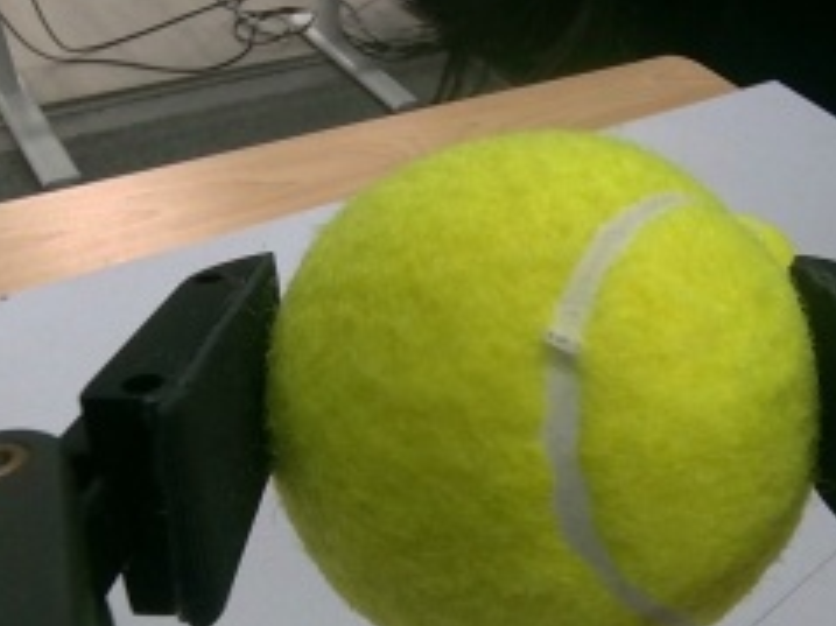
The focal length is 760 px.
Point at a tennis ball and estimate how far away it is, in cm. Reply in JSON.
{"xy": [540, 382], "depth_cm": 7.6}
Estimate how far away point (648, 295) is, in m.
0.078
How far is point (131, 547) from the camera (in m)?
0.080
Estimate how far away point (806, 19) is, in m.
1.241
